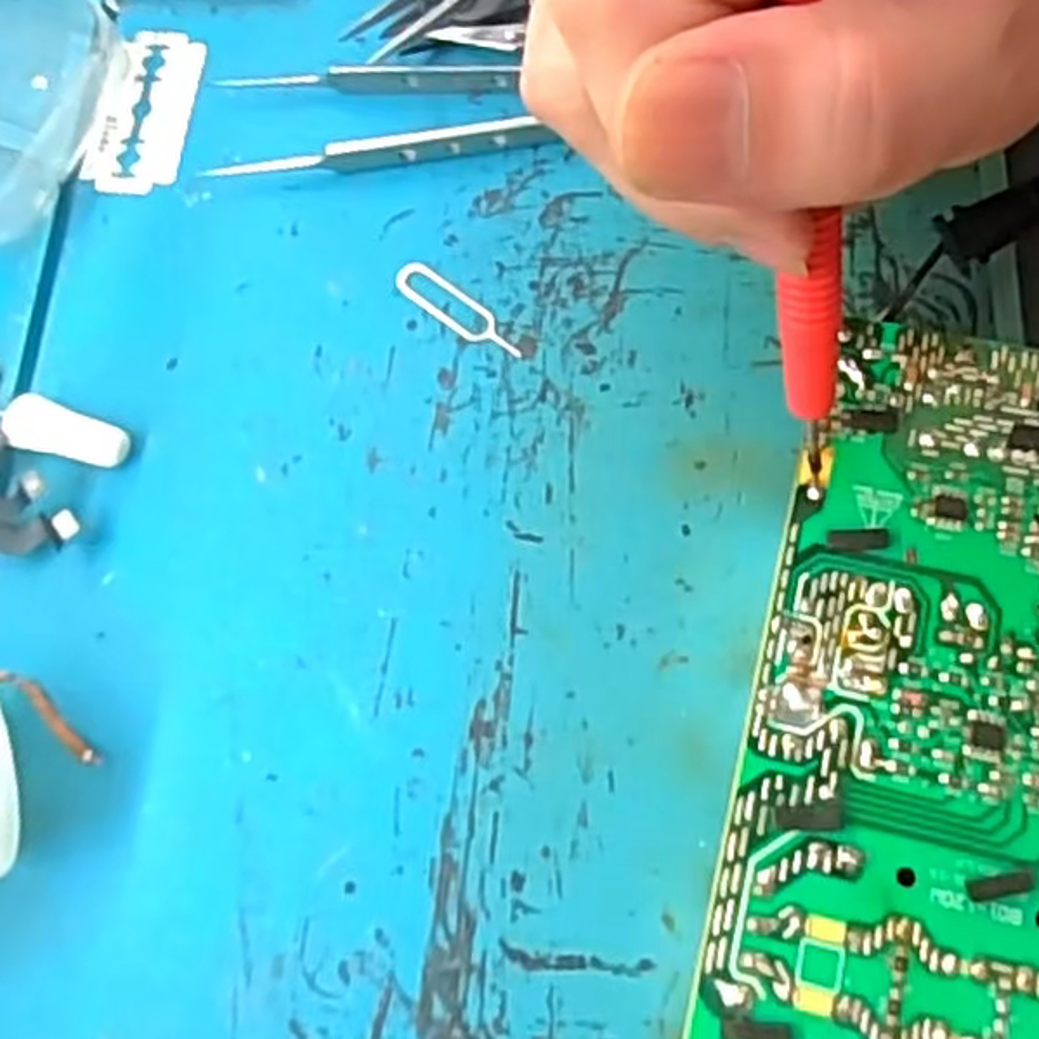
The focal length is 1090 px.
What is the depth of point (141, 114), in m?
0.25
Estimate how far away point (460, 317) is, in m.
0.23
